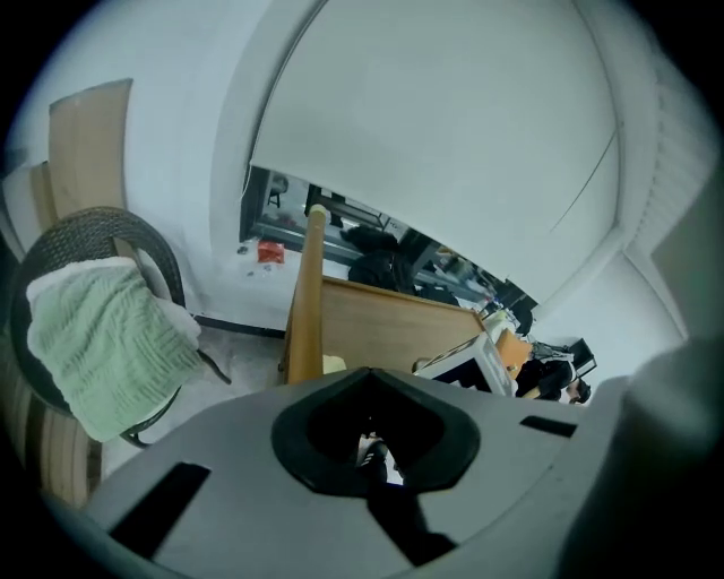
(1) Is the spot at pixel (222, 217) more remote from the camera than the spot at pixel (429, 202)?
Solution: no
(2) Which sits in front relative to the camera, the spot at pixel (371, 234) or the spot at pixel (434, 303)?
Solution: spot at pixel (434, 303)
(3) Estimate how far the spot at pixel (467, 276) lies from the spot at pixel (371, 234) in the physical scene. Answer in centimetres.
Solution: 123.6
(4) So how far away from us is the spot at pixel (255, 144) in this picture in centimetres?
Solution: 39.2
(5) What's the length of the vector from the spot at pixel (244, 380) to the spot at pixel (222, 217) in centimetres?
Solution: 70.1
